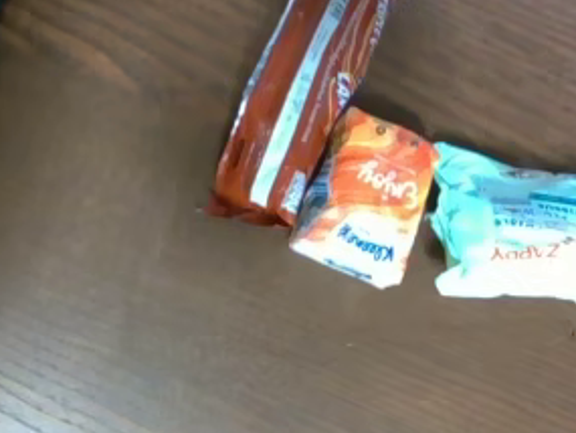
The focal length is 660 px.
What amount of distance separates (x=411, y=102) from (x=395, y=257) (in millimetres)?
95

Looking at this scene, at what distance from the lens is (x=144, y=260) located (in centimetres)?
32.7

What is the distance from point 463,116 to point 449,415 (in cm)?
15.6

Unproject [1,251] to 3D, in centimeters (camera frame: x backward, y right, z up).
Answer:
(-31.2, -14.5, -1.8)

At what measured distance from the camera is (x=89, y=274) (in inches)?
12.60

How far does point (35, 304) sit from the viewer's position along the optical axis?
31.2 cm

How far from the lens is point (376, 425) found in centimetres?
34.0

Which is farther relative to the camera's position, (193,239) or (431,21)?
(431,21)

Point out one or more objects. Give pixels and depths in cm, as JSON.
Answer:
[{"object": "small orange pack", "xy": [368, 197], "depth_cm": 31.8}, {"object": "pale teal pouch", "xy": [548, 237], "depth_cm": 32.7}, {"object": "orange-red wrapper", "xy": [310, 75], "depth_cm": 32.2}]

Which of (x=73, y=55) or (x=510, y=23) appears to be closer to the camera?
(x=73, y=55)

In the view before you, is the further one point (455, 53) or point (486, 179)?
point (455, 53)

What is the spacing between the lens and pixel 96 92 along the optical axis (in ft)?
1.095

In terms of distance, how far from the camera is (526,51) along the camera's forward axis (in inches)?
15.16

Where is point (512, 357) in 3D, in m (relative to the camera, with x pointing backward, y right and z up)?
(-0.359, 0.112, -0.073)

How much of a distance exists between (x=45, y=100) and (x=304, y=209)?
0.473 feet

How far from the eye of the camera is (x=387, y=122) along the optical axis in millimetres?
330

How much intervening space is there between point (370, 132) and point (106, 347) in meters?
0.166

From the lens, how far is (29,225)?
0.317 m
